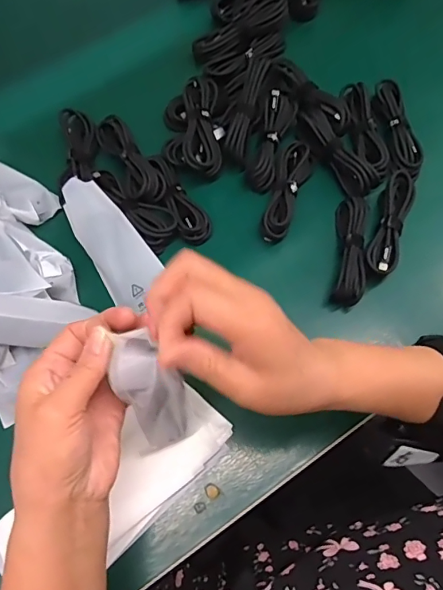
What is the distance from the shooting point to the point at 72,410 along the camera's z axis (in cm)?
24.9

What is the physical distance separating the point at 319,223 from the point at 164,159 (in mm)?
171

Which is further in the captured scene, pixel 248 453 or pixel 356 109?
pixel 356 109

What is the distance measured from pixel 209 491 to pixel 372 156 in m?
0.365

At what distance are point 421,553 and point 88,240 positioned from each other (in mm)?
363

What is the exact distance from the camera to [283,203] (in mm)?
469

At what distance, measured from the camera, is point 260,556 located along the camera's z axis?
0.378 meters

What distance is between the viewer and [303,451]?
388mm

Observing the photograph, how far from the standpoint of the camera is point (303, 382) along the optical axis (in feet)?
0.878

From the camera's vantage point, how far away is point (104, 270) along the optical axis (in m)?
0.433

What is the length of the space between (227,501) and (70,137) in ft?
1.269

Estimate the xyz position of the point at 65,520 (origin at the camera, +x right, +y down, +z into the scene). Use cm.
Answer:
(-8.8, 12.7, 24.8)

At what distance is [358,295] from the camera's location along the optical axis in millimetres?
421

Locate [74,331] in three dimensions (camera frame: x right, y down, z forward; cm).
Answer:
(-9.6, 2.4, 29.8)

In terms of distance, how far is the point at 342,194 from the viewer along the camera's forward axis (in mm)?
490

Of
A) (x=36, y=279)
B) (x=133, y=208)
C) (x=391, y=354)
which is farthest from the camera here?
(x=133, y=208)

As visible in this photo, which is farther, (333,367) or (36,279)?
(36,279)

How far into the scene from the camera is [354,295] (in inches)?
16.57

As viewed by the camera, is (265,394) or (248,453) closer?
(265,394)

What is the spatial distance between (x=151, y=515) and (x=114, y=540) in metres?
0.035

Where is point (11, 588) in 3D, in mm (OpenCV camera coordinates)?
(-121, 168, 248)

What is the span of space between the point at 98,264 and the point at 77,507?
9.49 inches

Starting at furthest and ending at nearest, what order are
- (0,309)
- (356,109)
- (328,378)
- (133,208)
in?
1. (356,109)
2. (133,208)
3. (0,309)
4. (328,378)
